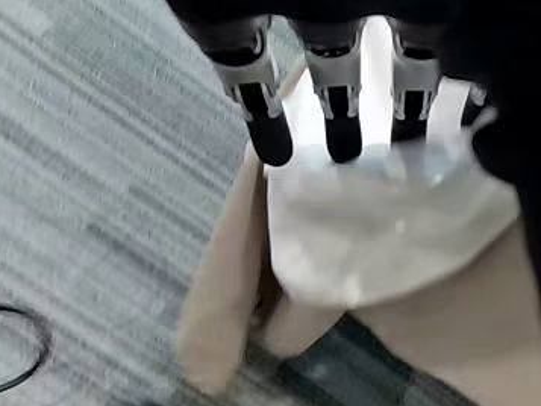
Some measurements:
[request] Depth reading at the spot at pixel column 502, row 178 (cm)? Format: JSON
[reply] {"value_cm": 6}
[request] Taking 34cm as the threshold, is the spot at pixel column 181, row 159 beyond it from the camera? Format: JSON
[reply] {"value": true}
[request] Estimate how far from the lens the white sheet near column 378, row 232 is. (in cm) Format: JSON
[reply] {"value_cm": 18}
